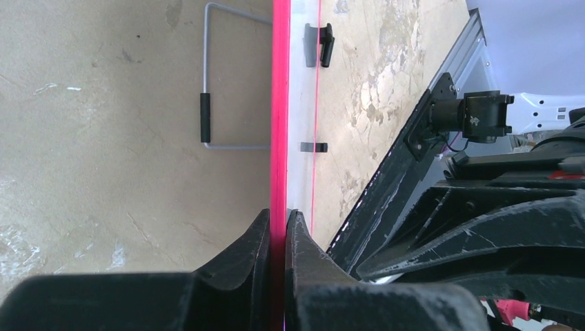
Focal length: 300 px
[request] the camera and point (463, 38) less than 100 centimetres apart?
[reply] Yep.
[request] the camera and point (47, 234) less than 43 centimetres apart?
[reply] Yep.
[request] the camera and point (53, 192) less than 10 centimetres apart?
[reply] Nope.
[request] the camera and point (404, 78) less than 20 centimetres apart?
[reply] Nope.
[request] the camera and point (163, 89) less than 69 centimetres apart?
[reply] Yep.
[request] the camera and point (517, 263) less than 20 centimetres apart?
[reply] Yep.
